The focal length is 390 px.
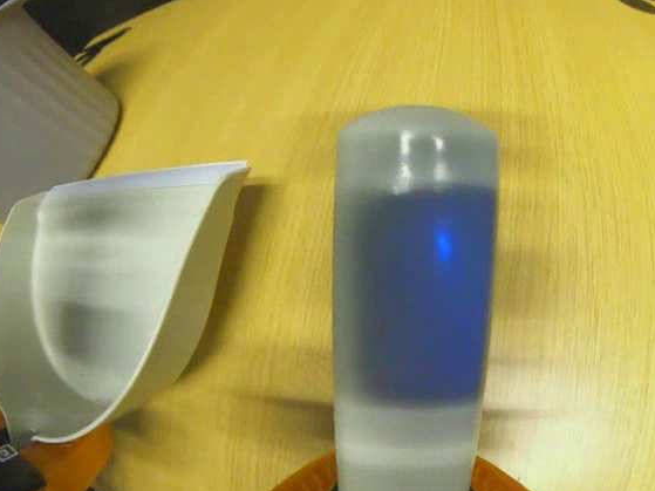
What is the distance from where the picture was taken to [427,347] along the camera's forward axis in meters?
0.071

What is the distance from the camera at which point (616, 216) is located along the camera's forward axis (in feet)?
0.488

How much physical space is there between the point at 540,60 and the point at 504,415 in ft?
0.798

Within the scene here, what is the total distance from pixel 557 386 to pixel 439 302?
118 mm

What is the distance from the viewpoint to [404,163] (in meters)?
0.072

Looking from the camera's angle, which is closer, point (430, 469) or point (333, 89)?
point (430, 469)

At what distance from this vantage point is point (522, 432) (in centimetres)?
13.3

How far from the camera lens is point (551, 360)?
140mm

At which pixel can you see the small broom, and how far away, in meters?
(414, 278), 0.072 meters

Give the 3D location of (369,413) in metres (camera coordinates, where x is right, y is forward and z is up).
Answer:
(0.008, 0.075, -0.042)

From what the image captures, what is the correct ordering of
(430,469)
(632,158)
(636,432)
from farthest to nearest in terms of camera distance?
(632,158)
(636,432)
(430,469)

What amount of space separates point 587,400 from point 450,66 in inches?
9.00

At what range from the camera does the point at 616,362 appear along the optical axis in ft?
0.420

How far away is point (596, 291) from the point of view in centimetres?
14.2

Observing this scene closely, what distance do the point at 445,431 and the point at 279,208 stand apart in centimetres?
15.8

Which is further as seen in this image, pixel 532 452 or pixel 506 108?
pixel 506 108

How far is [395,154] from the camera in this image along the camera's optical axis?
0.073 m

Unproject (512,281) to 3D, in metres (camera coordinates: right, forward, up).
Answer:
(0.085, 0.156, -0.017)
